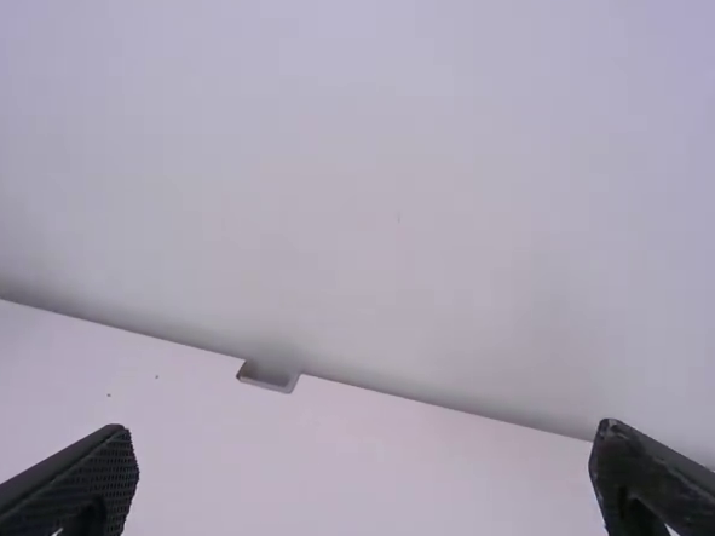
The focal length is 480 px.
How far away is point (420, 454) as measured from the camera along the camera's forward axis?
1.459 feet

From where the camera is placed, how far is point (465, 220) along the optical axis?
40.7cm

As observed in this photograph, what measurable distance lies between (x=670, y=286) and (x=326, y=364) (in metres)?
0.34

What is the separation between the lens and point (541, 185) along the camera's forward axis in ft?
1.23

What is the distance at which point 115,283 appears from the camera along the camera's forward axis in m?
0.56

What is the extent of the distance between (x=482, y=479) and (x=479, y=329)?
0.449ft

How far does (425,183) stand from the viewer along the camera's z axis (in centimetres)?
39.9

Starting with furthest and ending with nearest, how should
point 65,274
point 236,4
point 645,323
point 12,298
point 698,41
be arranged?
point 12,298 > point 65,274 > point 645,323 > point 236,4 > point 698,41

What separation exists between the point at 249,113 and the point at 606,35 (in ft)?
0.90

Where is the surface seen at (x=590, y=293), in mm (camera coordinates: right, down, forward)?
(203, 22, 410)

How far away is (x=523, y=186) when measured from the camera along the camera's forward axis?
1.246 feet

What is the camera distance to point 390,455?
17.43 inches

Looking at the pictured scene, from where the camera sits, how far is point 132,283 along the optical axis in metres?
0.55

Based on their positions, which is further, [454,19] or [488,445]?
[488,445]

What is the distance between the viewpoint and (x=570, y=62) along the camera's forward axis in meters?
0.33

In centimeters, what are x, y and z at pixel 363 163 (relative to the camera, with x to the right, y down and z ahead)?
(0.5, -8.8, 40.4)

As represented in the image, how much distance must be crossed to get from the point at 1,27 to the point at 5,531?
0.52 metres

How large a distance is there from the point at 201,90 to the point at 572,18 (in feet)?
0.96

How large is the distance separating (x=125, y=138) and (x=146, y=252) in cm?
12.6

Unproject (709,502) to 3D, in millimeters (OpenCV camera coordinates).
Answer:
(48, 32, 63)

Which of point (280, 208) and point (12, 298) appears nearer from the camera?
point (280, 208)

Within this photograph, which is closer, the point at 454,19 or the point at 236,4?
the point at 454,19

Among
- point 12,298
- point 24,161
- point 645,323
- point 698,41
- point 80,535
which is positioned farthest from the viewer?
point 12,298
